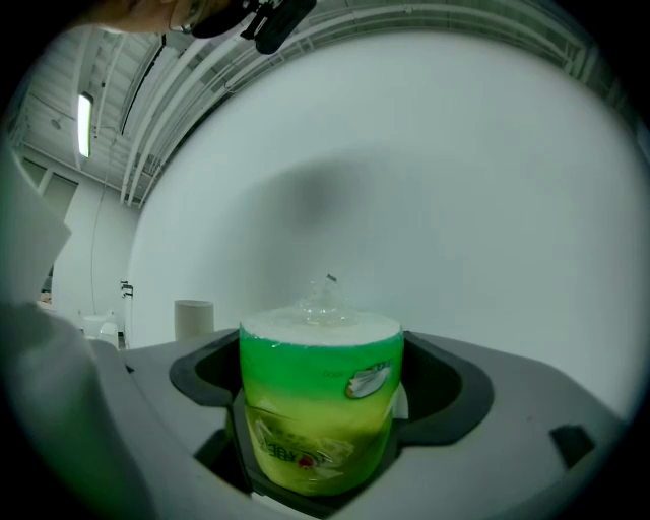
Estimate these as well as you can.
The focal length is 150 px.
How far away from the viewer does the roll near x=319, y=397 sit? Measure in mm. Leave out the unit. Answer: 48
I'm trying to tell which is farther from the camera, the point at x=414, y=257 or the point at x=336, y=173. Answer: point at x=336, y=173
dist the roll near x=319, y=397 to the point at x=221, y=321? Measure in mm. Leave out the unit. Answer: 206
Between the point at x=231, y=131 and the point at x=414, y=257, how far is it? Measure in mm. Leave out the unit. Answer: 529
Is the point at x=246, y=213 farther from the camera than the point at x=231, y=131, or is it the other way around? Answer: point at x=231, y=131
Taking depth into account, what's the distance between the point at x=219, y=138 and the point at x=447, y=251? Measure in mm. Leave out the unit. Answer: 591
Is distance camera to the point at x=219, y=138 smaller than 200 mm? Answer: no
